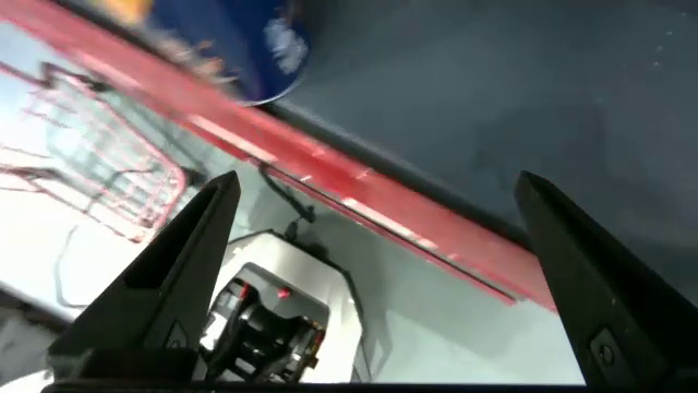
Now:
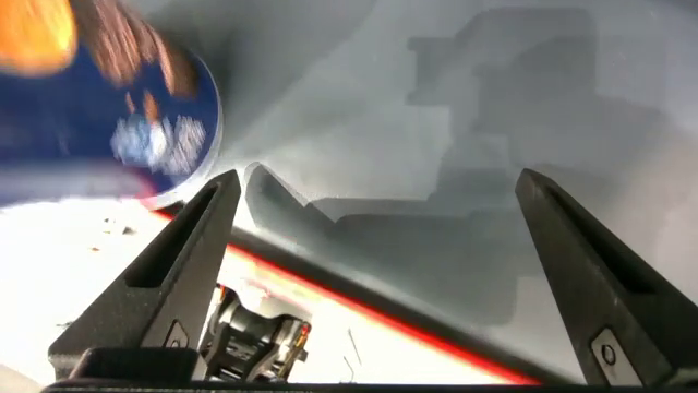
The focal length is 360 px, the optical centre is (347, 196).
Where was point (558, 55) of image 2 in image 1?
[525, 22]
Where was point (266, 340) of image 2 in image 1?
[280, 341]
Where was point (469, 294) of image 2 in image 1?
[454, 175]
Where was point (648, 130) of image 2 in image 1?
[585, 73]
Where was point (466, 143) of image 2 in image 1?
[458, 75]
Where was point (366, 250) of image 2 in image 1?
[385, 141]
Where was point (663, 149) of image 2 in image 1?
[596, 85]
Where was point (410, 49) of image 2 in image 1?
[425, 14]
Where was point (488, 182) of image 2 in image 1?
[472, 101]
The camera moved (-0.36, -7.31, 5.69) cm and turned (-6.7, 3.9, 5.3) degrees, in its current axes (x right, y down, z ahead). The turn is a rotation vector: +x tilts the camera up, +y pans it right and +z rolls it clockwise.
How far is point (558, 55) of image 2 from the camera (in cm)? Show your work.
Same point in image 1: (525, 22)
Lens distortion: small
Corrected for the turn = (525, 22) rotated by (6.7, -3.9, -5.3) degrees = (487, -43)
Parallax in y = -43 - 55 = -98 px
Pixels from centre = -43 - 196 = -239 px
Depth = (focal length × move down - pixels from centre × move ahead) / parallax = (360 × (-7.31) - (-239) × 5.69) / (-98) = (-2631.6 - (-1359.91)) / (-98) = -1271.69 / (-98) = 13.0 cm
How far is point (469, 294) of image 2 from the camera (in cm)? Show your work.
Same point in image 1: (454, 175)
Lens distortion: small
Corrected for the turn = (454, 175) rotated by (6.7, -3.9, -5.3) degrees = (425, 124)
Parallax in y = 124 - 294 = -170 px
Pixels from centre = 124 - 196 = -72 px
Depth = (focal length × move down - pixels from centre × move ahead) / parallax = (360 × (-7.31) - (-72) × 5.69) / (-170) = (-2631.6 - (-409.68)) / (-170) = -2221.92 / (-170) = 13.1 cm
